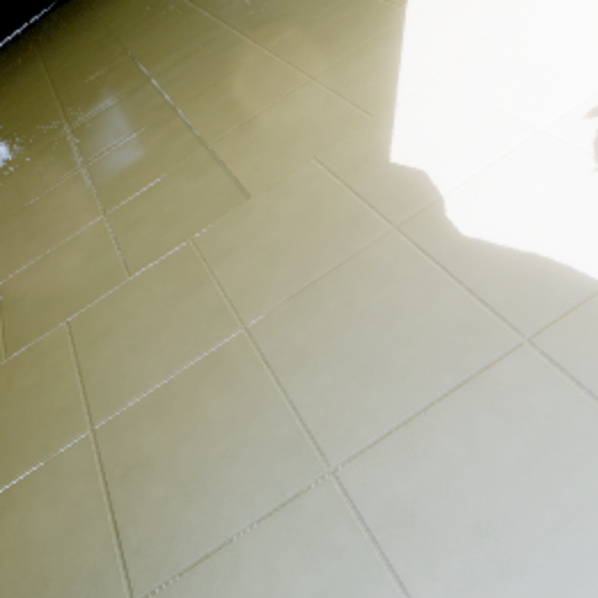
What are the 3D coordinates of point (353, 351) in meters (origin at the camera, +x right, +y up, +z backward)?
(0.12, -0.11, -1.88)

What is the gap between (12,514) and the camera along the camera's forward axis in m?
1.97

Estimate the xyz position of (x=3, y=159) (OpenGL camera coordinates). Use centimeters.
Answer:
(-159, 74, -369)

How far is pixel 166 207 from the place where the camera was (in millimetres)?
2675

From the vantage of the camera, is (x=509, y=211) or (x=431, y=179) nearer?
(x=509, y=211)

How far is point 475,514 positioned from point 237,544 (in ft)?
1.59

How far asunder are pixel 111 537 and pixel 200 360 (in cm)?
49

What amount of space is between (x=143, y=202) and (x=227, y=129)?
461 mm

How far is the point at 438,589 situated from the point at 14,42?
5221 mm

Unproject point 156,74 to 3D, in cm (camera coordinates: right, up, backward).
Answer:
(-74, 116, -360)

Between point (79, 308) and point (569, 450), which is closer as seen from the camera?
point (569, 450)

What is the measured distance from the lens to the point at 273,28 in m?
3.37

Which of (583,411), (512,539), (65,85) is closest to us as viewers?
(512,539)

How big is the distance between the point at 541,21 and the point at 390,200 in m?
0.90

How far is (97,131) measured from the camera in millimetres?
3411

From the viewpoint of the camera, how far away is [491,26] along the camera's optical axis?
260 cm

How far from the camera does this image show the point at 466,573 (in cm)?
147

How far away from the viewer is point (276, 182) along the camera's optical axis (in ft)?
8.19

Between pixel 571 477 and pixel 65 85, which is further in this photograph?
pixel 65 85

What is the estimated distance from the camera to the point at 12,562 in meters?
1.86

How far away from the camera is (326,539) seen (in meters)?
1.60

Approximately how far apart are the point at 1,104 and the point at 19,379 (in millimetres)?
2712

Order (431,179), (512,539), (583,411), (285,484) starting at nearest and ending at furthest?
(512,539) < (583,411) < (285,484) < (431,179)
